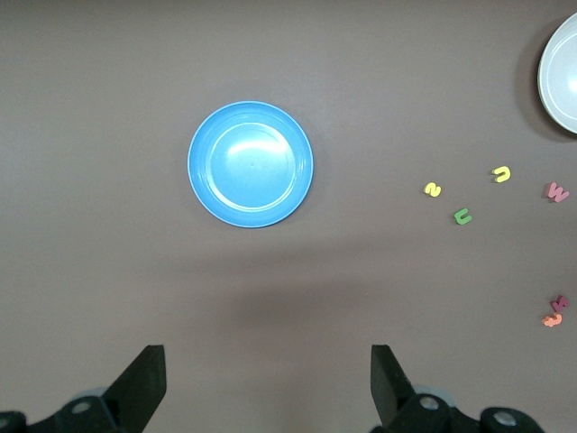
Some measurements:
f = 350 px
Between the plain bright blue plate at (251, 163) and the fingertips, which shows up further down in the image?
the fingertips
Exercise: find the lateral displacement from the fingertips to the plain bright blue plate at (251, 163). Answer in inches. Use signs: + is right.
-2.2
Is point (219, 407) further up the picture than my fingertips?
no
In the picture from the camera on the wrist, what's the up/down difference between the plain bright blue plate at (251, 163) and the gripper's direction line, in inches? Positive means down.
-4.7
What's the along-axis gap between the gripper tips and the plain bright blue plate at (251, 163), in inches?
16.4
